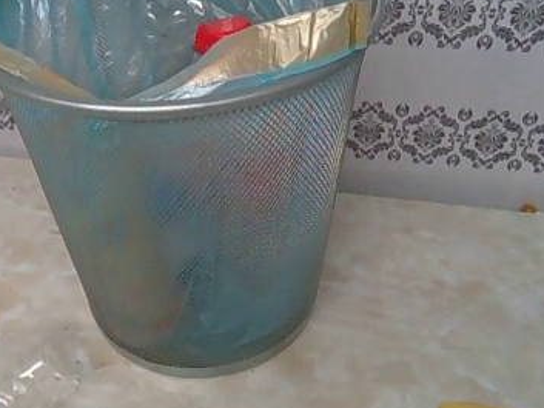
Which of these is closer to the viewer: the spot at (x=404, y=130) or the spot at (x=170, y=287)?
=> The spot at (x=170, y=287)
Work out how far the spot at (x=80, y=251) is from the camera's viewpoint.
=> Approximately 0.421 meters
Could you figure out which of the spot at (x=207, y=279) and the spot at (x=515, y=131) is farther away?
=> The spot at (x=515, y=131)
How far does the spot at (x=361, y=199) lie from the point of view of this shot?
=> Approximately 0.667 meters
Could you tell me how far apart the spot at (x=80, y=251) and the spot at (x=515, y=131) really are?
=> Approximately 0.435 meters
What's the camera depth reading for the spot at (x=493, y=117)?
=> Approximately 0.612 meters
